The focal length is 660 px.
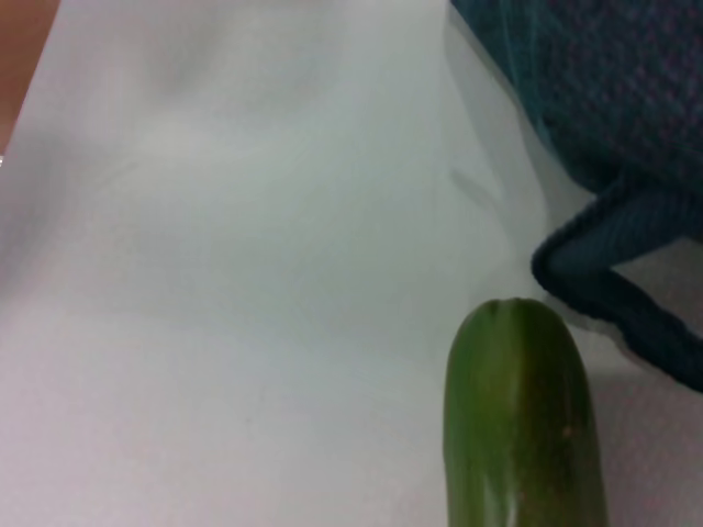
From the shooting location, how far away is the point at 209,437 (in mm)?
206

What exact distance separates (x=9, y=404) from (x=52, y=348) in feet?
0.073

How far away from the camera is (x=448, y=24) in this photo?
23.7 cm

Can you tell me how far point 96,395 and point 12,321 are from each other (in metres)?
0.041

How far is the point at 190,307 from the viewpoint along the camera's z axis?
0.720ft

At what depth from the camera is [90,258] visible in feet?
0.754

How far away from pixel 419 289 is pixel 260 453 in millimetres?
70

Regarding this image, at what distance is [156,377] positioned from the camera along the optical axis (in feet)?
0.700

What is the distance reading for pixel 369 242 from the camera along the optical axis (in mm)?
218

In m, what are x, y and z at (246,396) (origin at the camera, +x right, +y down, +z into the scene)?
(-0.035, 0.041, 0.208)

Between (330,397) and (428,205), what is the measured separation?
70 mm

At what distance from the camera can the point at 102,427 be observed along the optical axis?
21.2 centimetres

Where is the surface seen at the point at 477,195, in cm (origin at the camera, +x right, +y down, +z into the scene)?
(3.9, -2.3, 21.8)

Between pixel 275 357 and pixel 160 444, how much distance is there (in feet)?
0.144

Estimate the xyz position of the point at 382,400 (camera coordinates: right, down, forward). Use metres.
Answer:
(0.007, 0.041, 0.203)

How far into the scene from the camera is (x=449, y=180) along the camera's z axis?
0.723ft

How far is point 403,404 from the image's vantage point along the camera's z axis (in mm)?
203

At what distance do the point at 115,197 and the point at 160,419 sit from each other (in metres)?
0.080
